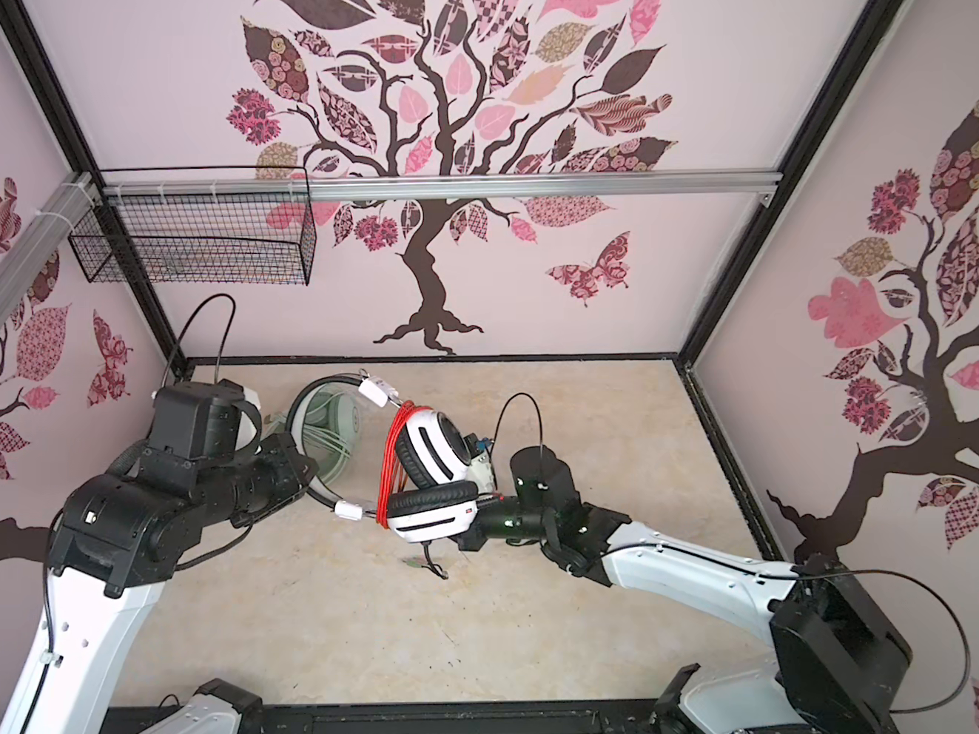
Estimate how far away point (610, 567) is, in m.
0.59
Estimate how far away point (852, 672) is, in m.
0.43
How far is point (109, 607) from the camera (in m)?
0.37
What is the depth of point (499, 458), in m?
1.07
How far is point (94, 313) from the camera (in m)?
0.95
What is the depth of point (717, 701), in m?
0.59
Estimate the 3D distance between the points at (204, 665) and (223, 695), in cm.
19.6
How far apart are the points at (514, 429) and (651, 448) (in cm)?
27.5
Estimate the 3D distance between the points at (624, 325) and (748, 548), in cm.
52.4
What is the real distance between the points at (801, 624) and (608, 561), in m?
0.19
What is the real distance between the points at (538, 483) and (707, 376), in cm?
80.8
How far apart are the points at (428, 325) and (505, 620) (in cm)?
64.8
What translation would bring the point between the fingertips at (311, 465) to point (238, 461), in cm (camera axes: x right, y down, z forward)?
-4.6, -1.8, -12.6
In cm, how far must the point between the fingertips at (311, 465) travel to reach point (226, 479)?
16.6
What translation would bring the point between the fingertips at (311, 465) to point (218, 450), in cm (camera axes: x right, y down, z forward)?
-4.2, -3.3, -19.1
